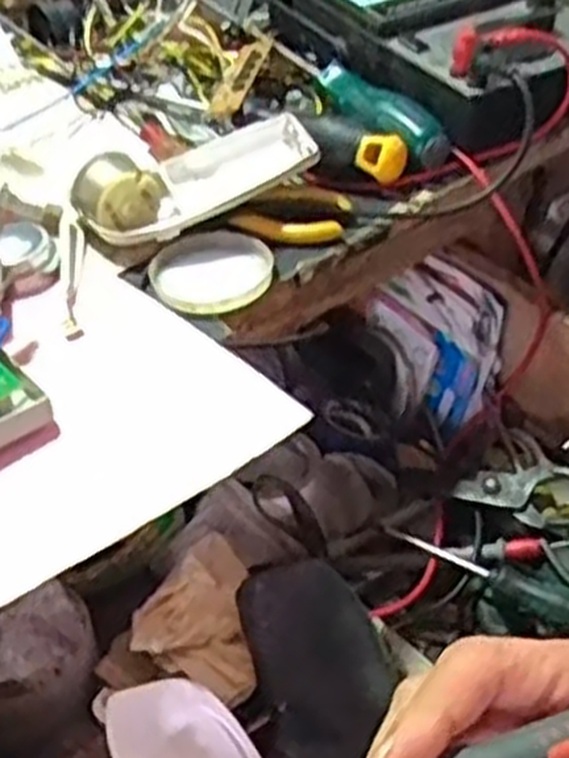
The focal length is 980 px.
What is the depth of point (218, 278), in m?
0.46
